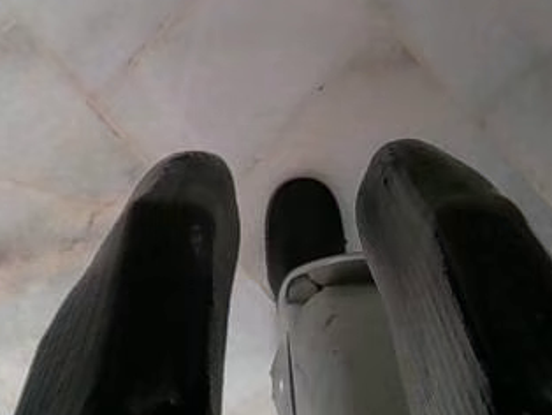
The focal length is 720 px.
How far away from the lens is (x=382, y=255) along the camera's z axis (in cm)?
9.3

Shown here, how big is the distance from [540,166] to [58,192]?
0.461 metres

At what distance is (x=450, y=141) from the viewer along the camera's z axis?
2.261ft

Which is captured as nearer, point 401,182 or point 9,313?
point 401,182

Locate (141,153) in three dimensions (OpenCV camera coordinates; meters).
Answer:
(-0.129, -0.052, 0.682)

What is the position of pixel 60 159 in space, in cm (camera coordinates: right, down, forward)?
(-20.7, -4.7, 68.0)

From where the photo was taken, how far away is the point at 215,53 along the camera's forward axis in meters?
0.676

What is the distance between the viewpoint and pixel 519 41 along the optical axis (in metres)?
0.688

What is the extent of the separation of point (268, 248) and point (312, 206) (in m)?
0.056

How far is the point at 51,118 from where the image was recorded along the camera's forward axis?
0.678 m

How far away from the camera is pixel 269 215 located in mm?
680

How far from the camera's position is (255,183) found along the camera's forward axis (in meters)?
0.687

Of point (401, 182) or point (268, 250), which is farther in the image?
point (268, 250)

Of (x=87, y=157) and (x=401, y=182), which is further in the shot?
(x=87, y=157)

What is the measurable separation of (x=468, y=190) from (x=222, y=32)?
2.040 ft

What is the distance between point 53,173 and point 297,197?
0.769 feet

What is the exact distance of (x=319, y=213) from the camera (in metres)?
0.663

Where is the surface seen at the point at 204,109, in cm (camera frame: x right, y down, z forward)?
(-6.8, -9.4, 68.0)

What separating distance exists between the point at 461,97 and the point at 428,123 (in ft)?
0.136

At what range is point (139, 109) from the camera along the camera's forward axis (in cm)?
67.8
